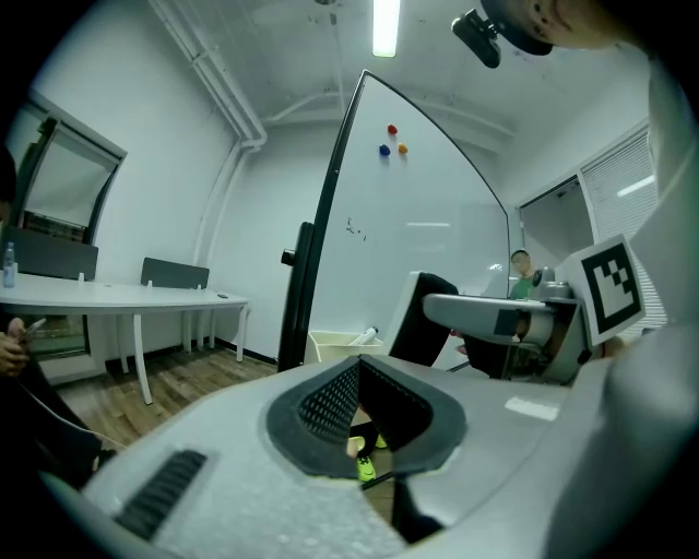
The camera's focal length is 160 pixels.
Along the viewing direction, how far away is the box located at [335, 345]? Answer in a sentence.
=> The z-distance from the camera to the box located at [335, 345] is 0.7 ft.
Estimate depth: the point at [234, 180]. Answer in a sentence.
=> The depth of the point at [234, 180] is 5.7 ft.
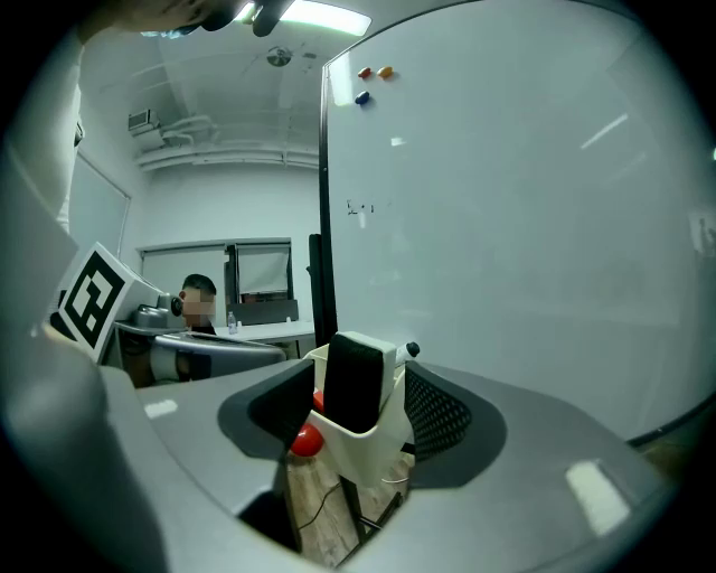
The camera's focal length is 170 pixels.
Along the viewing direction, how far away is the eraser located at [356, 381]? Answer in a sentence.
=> The z-distance from the camera to the eraser located at [356, 381] is 0.4 ft.
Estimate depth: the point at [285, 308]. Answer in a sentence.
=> The depth of the point at [285, 308] is 6.2 ft.
